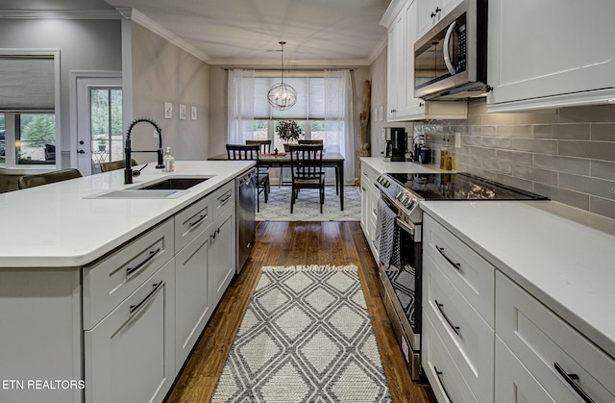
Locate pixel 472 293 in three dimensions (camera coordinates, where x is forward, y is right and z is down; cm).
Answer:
(124, 50, 28)

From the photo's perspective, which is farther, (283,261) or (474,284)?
(283,261)

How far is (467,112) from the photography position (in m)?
2.87

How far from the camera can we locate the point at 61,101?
5672mm

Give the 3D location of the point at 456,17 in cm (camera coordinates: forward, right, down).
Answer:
(201, 73, -89)

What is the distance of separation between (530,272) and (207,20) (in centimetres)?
573

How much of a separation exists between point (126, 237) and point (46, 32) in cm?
589

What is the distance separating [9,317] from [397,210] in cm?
171

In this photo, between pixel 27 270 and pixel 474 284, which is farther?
pixel 474 284

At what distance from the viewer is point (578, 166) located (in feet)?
5.37

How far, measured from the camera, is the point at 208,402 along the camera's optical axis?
5.78 feet

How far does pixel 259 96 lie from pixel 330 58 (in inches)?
67.9

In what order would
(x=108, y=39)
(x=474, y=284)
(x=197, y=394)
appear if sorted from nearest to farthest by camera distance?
(x=474, y=284) → (x=197, y=394) → (x=108, y=39)

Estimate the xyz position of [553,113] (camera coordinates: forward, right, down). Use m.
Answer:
(1.80, 1.07, -0.39)

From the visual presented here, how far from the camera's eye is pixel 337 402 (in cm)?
178

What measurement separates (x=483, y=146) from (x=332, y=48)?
5496mm

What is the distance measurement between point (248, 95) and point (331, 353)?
753 cm

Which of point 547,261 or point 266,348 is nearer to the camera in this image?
point 547,261

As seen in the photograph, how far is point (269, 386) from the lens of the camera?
190 cm

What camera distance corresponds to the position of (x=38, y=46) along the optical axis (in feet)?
18.6

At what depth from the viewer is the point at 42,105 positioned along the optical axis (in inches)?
225

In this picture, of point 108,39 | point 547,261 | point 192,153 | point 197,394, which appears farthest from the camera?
point 192,153

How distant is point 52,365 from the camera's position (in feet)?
3.46
